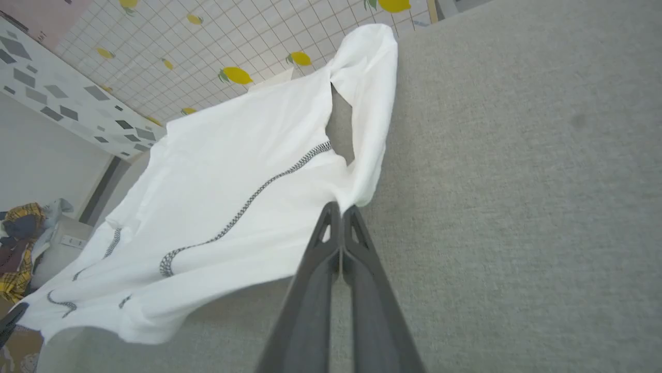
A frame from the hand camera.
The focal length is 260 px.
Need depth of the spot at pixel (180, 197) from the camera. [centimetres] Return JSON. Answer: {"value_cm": 35.0}
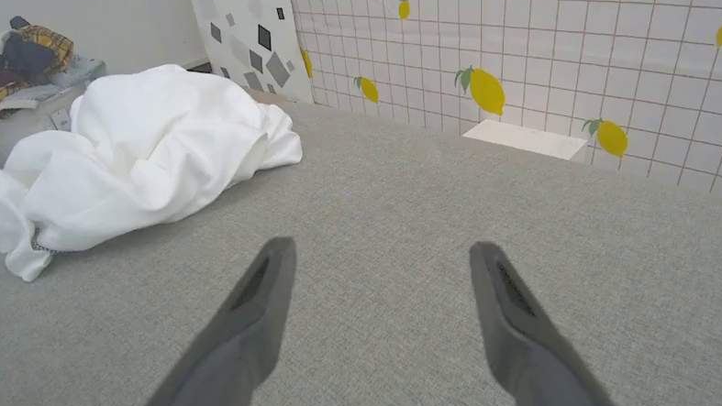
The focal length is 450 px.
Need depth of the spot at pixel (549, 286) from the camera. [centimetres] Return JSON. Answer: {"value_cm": 24.2}
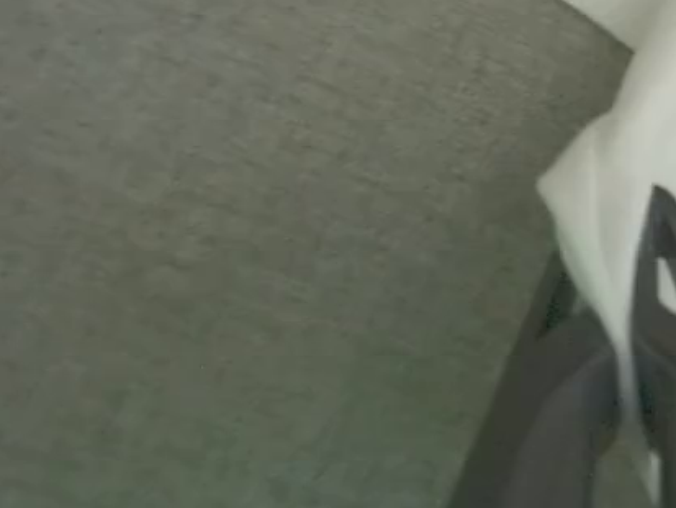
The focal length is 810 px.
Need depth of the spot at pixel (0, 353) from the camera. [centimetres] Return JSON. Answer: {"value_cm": 13.7}
